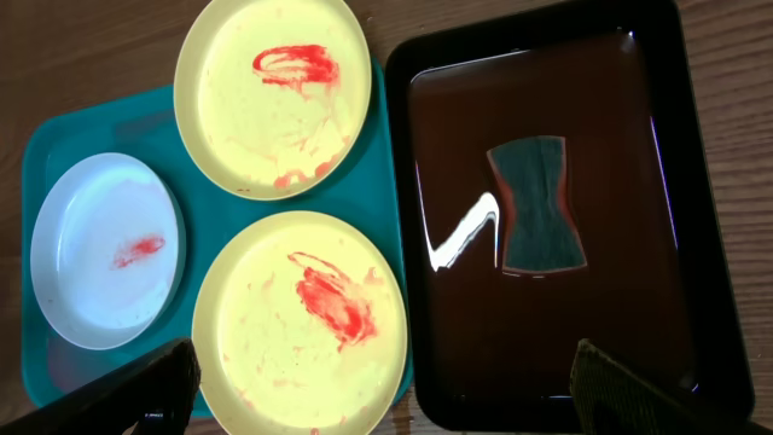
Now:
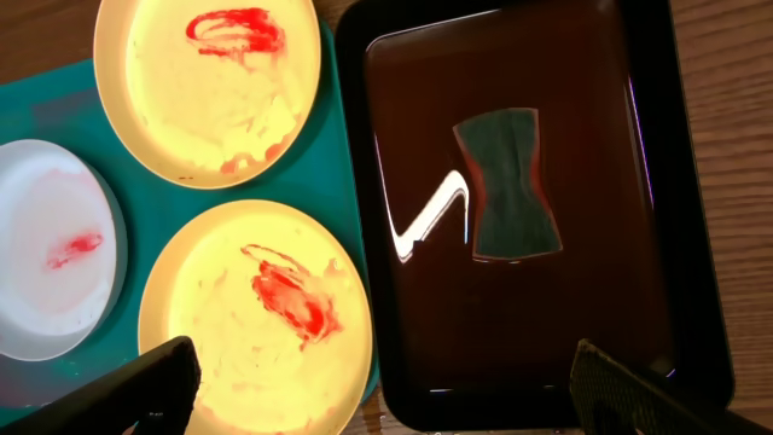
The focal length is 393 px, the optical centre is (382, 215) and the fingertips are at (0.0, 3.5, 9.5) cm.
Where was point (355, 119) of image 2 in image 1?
[399, 142]
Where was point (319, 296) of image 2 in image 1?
[358, 302]
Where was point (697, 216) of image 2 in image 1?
[714, 238]
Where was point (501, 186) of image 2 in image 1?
[530, 205]
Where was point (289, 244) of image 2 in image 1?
[332, 253]
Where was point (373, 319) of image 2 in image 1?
[409, 324]
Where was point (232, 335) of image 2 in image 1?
[275, 334]
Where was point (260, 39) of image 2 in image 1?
[316, 71]
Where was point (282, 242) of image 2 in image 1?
[326, 250]
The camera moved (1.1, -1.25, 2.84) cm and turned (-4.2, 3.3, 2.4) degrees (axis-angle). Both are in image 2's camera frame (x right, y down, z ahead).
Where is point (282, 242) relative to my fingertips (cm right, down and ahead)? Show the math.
Match in image 1: (326, 250)
Lens distortion: small
With the camera's turn undone = (326, 250) rotated by (4.2, -3.3, -2.4) degrees = (304, 224)
Disparity in x = 304 − 282 = 22 px
Pixels from centre = 304 − 382 = -78 px
Depth = (focal length × move right − pixels from centre × move ahead) ÷ disparity = (393 × 1.1 − (-78) × 2.84) ÷ 22 = (432.3 − (-221.52)) ÷ 22 = 653.82 ÷ 22 = 29.7 cm
Right of the camera = (x − centre x) × depth ÷ focal length = (282 − 382) × 29.7 ÷ 393 = -7.6 cm
Down from the camera = (y − centre y) × depth ÷ focal length = (242 − 215) × 29.7 ÷ 393 = 2.0 cm
Offset = (right, down, depth) − fingertips = (-7.6, 2.0, 29.7) − (0.0, 3.5, 9.5) = (-7.6, -1.5, 20.2) cm
Between the fingers? no
